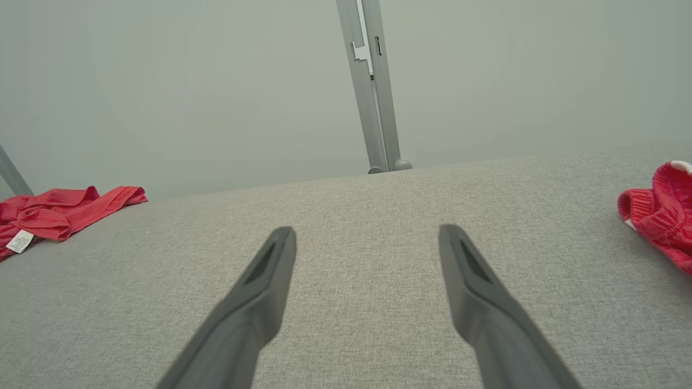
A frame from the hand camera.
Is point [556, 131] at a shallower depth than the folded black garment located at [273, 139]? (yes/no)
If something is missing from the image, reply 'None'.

None

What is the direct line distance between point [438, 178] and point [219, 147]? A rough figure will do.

594 millimetres

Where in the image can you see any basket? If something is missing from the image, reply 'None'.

None

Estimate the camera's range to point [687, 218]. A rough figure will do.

236 millimetres

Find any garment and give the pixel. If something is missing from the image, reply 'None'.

[34, 224]

